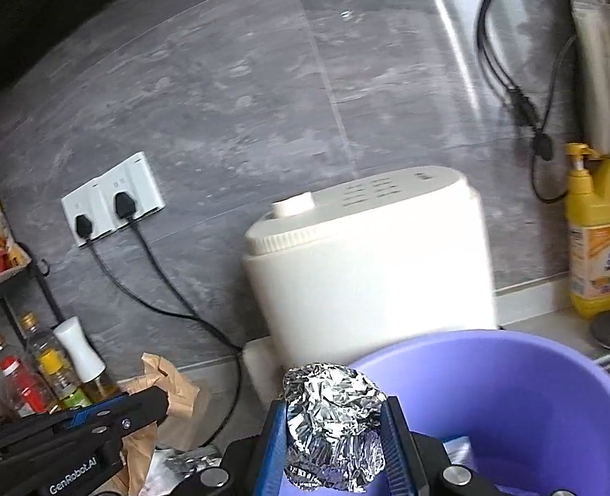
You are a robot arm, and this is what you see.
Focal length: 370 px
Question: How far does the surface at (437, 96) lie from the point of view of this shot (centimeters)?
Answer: 41.5 centimeters

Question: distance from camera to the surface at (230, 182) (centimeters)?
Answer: 47.4 centimeters

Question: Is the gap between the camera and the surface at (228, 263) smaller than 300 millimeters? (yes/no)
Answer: no

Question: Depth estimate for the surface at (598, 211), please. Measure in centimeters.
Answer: 34.9 centimeters

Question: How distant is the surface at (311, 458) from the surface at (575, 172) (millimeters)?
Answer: 454 millimeters

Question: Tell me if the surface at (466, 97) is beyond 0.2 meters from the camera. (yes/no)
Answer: yes

